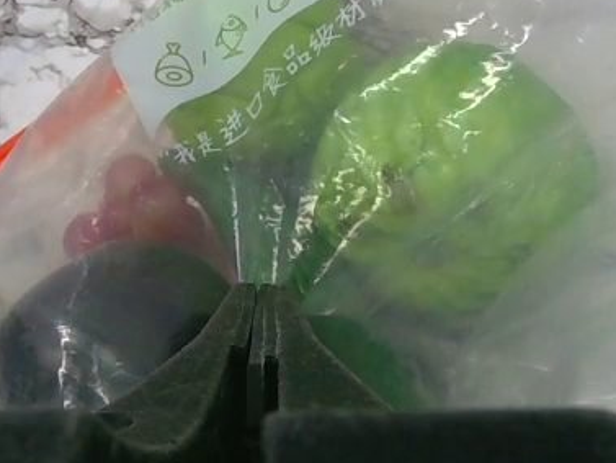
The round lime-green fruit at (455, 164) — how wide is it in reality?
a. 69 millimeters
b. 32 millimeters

a

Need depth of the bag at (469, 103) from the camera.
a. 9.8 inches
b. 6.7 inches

b

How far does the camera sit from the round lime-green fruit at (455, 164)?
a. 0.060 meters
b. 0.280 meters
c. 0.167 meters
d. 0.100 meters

c

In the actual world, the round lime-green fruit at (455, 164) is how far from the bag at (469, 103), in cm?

1.7 centimeters

